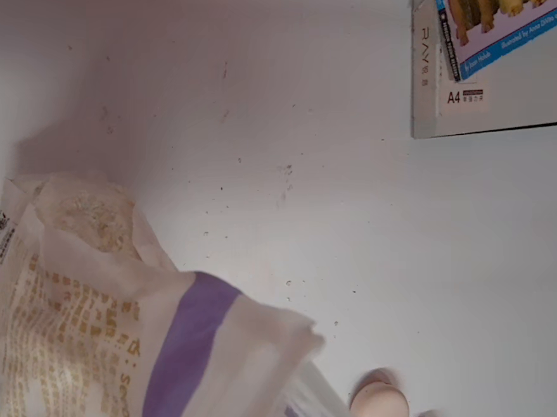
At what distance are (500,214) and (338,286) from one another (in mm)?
169

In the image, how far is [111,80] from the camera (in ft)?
0.834

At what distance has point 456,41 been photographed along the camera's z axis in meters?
0.354

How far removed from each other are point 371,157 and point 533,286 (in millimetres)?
215

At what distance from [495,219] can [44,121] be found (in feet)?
1.237

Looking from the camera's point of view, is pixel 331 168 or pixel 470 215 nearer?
pixel 331 168

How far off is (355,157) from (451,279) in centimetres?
14.0

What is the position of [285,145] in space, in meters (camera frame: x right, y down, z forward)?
(0.001, -0.041, 0.321)

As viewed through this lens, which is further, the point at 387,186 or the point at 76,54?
the point at 387,186

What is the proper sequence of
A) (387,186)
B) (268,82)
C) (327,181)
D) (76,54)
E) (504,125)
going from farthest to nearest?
(504,125)
(387,186)
(327,181)
(268,82)
(76,54)

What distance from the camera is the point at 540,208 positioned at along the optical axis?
45.8cm

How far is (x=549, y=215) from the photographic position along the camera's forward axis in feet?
1.525

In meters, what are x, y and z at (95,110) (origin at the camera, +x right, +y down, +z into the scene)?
(-0.112, -0.057, 0.250)

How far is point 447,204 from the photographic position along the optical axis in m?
0.403

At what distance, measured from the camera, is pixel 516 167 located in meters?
0.438

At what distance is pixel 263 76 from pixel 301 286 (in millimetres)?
144

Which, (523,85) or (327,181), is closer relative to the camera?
(327,181)

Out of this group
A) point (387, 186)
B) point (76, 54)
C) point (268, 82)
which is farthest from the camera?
point (387, 186)

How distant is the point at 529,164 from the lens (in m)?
0.446

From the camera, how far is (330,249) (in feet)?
1.136

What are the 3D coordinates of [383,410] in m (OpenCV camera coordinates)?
(0.079, 0.151, 0.359)

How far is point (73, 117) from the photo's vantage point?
0.797 ft
